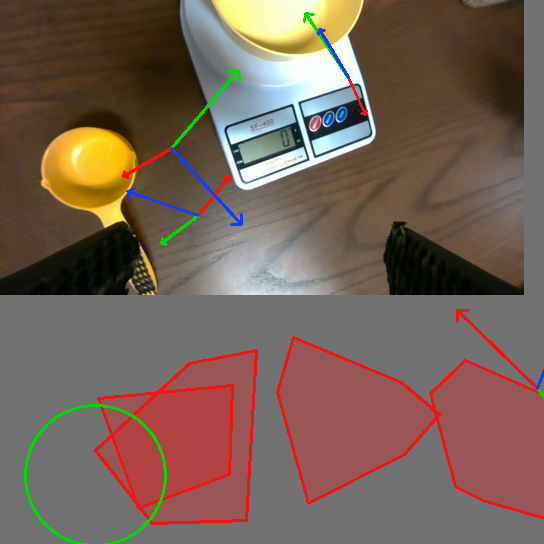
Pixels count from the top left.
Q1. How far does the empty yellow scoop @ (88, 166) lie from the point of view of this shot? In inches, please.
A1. 8.9 in

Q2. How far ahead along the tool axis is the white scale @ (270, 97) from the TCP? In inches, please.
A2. 6.6 in

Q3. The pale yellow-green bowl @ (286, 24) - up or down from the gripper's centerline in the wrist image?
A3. up

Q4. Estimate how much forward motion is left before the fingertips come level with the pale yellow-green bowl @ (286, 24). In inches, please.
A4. 7.2 in

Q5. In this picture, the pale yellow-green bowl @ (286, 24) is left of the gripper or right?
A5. right

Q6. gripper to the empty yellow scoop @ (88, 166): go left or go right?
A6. left

